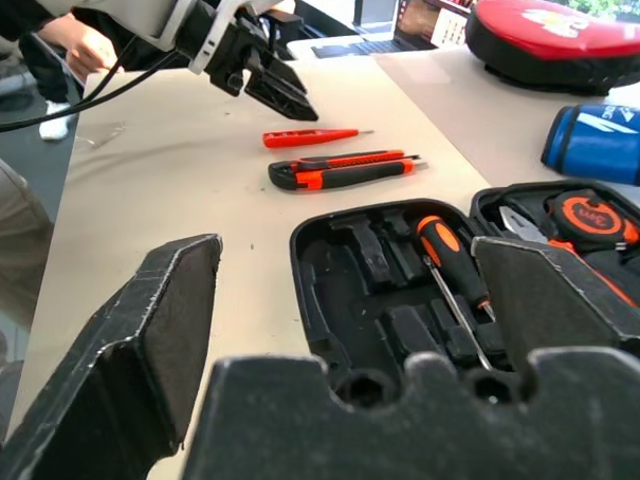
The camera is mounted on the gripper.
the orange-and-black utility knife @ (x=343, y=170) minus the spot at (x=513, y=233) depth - 6.6cm
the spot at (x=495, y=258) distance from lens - 9.2cm
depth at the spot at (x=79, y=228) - 33.7cm
